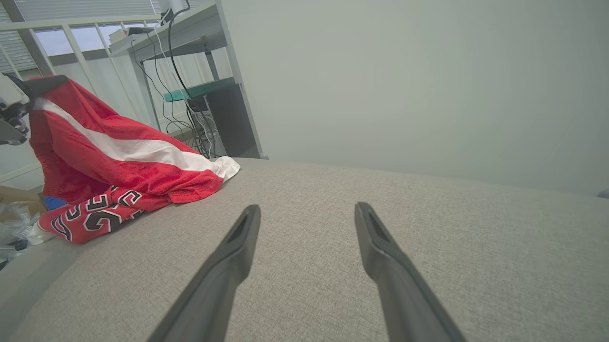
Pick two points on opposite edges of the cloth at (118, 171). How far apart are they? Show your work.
Physical size ≈ 19.0 cm
Edge pixels: (84, 242), (142, 124)
Size in pixels = √((142 − 84)² + (242 − 124)²) = 131 px
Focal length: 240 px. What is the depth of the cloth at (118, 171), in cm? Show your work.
Depth = focal length × physical size / size in pixels = 240 × 19.0 / 131 = 34.8 cm
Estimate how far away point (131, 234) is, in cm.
32.1
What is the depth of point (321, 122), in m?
0.702
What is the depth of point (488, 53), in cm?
42.4
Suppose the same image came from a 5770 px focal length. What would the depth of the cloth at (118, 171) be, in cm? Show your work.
Depth = focal length × physical size / size in pixels = 5770 × 19.0 / 131 = 836.9 cm
